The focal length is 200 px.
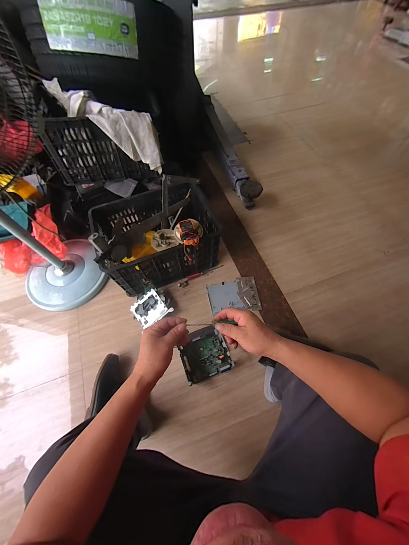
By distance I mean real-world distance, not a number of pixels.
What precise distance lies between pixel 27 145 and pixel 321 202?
1.748 metres

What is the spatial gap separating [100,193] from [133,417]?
111.9 centimetres

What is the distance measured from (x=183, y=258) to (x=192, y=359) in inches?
16.74

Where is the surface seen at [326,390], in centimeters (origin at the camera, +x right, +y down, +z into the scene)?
(21.1, 20.5, 34.8)

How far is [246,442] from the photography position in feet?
2.363

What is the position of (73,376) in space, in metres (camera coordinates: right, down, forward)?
(-0.532, 0.422, 0.812)

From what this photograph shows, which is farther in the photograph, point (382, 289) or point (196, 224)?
point (382, 289)

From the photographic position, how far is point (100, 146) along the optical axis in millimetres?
877

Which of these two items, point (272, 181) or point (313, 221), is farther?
point (272, 181)

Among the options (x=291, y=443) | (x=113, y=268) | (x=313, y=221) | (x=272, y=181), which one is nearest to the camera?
(x=291, y=443)

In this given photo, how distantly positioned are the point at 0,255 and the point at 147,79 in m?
1.068

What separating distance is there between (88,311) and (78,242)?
41.0 cm

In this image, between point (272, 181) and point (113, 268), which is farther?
point (272, 181)

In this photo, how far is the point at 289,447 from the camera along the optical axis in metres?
0.432

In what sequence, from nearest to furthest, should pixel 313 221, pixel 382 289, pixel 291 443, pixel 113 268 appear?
pixel 291 443 < pixel 113 268 < pixel 382 289 < pixel 313 221

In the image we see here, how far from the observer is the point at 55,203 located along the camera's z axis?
113.6cm

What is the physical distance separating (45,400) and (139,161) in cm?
108.1

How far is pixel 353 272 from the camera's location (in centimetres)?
103.5

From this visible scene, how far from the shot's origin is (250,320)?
0.383m

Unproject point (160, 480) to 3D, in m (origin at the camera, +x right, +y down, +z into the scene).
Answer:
(-0.097, 0.456, 0.438)

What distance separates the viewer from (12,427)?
2.460 ft

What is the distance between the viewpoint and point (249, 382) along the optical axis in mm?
819

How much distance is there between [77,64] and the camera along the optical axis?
0.796 meters
